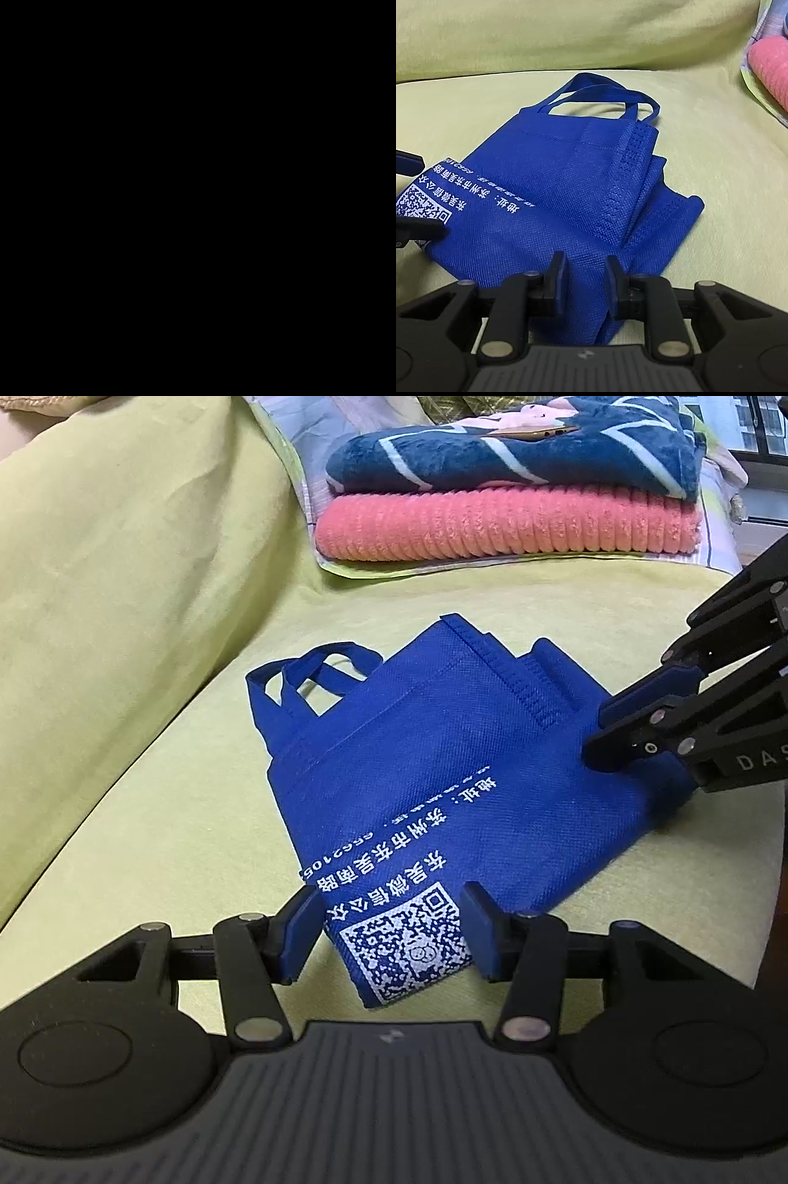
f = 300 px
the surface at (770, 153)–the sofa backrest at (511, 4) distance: 18.1 inches
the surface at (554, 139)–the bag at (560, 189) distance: 1.8 inches
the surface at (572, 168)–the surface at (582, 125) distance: 1.4 inches
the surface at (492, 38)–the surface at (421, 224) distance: 16.6 inches
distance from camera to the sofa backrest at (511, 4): 16.5 inches
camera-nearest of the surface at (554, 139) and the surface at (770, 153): the surface at (554, 139)
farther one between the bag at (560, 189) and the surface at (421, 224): the bag at (560, 189)
